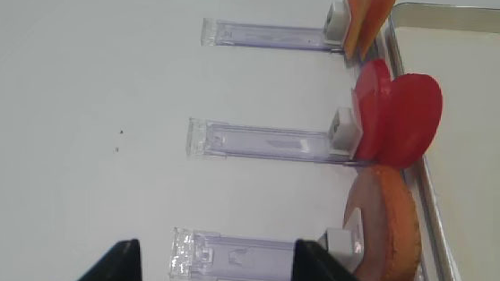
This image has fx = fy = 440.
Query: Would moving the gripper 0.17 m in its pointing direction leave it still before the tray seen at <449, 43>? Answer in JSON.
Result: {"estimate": true}
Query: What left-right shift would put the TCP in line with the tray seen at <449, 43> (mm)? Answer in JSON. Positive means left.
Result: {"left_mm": -217}
